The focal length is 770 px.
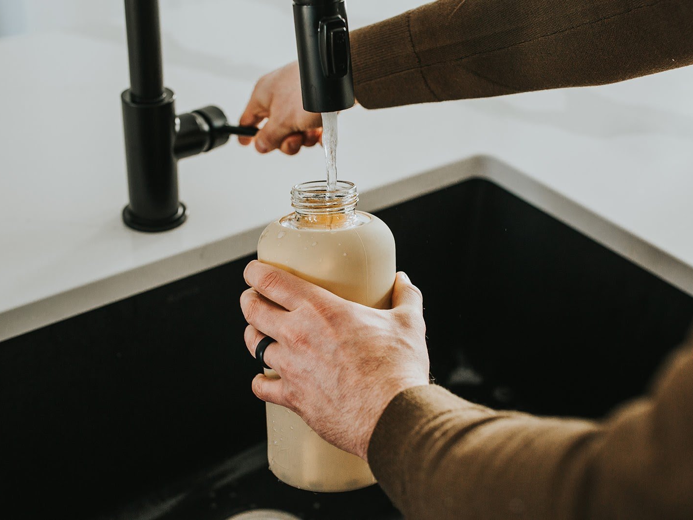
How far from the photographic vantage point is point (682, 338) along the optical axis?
30.0 inches

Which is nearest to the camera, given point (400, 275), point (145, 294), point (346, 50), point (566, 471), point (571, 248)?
point (566, 471)

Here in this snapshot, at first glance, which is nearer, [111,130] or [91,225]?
[91,225]

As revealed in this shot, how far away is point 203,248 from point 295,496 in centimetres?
27

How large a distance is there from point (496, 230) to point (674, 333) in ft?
0.85

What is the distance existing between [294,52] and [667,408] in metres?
1.03

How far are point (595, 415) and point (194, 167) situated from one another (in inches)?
21.8

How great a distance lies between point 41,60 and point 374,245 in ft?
2.79

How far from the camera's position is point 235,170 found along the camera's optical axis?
91cm

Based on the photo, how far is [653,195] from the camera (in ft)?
2.93

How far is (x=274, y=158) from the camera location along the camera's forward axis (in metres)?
0.93

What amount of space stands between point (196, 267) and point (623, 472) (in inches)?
20.1

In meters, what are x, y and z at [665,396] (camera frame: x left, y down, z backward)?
(-0.12, 0.05, -0.30)

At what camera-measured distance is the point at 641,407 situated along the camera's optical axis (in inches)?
12.8

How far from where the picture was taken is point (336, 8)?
48 cm

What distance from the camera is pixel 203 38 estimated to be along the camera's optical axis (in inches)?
50.8

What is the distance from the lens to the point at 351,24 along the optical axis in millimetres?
1371

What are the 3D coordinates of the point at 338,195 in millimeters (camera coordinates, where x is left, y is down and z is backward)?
(6, -47, -562)

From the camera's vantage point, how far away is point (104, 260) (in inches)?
28.2

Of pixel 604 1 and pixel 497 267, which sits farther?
pixel 497 267

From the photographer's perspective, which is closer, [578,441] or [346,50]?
[578,441]

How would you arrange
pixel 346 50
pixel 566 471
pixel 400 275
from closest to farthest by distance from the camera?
pixel 566 471
pixel 346 50
pixel 400 275

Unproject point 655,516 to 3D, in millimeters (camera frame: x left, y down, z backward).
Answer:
(-120, 100, -300)
